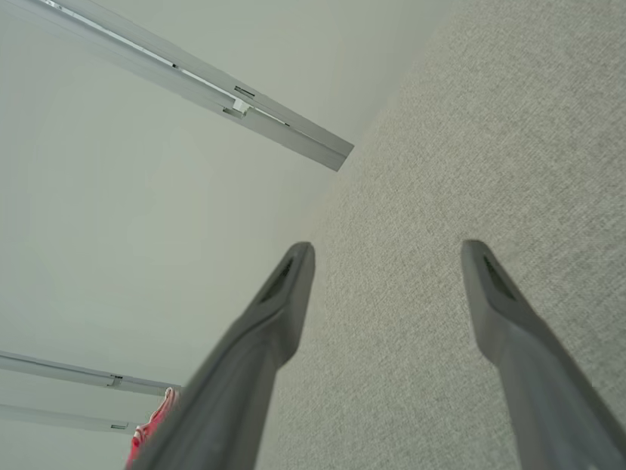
Query: Could you estimate how far the surface at [78, 214] is from the camera?
Result: Approximately 87.0 centimeters
Query: Could you estimate how far the surface at [316, 415] is from the camera?
Result: Approximately 27.2 centimeters
Query: Could you estimate how far the surface at [22, 161] is from the camera?
Result: Approximately 78.5 centimeters
Query: Could you estimate how far the surface at [507, 139] is from the camera?
Result: Approximately 18.8 centimeters
Query: Could you estimate how far the surface at [512, 468] is from the camera?
Result: Approximately 13.5 centimeters
